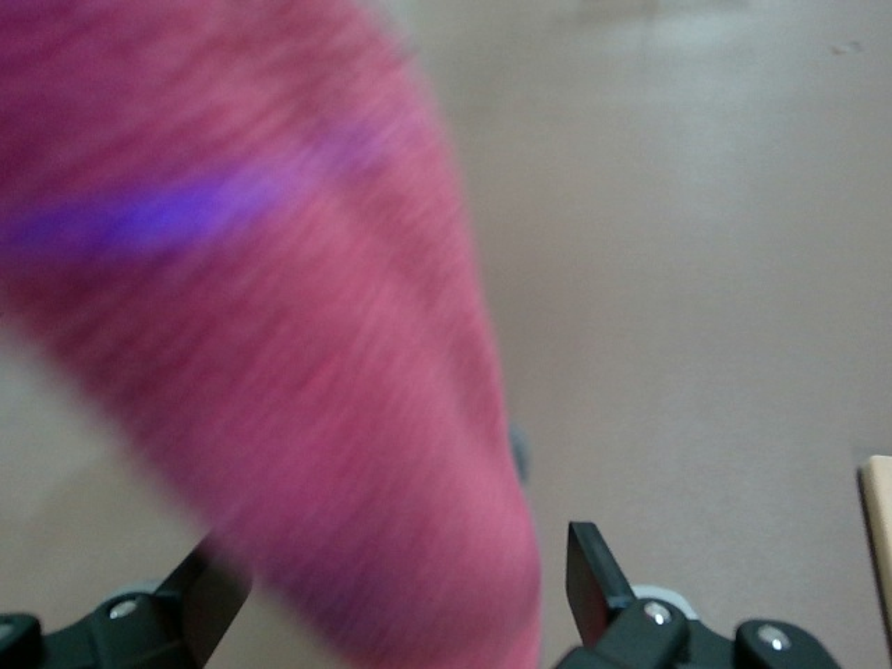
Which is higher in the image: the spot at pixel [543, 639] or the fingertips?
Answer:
In the image, the fingertips appear higher than the spot at pixel [543, 639].
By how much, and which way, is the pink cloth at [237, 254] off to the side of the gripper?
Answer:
Roughly 2.8 centimetres left.
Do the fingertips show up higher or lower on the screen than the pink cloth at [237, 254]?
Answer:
The fingertips are lower in the image.
